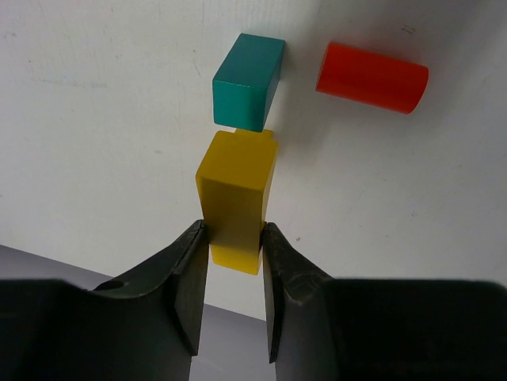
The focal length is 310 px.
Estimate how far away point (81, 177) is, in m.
0.311
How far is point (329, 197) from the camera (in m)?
0.250
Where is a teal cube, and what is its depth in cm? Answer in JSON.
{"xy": [245, 81], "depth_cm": 13.9}
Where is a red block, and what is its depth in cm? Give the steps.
Pixel: (356, 75)
Edges: (321, 65), (423, 92)
Span in pixels = √((423 - 321)² + (92 - 65)²) = 106 px
Actual span ≈ 5.1 cm
Depth = focal length · actual span / span in pixels = 310 · 5.1 / 106 = 14.9 cm
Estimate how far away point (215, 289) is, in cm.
44.8
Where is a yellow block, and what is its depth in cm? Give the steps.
Pixel: (234, 172)
Edges: (198, 192), (266, 203)
Span in pixels = √((266 - 198)² + (203 - 192)²) = 69 px
Actual span ≈ 2.6 cm
Depth = focal length · actual span / span in pixels = 310 · 2.6 / 69 = 11.7 cm
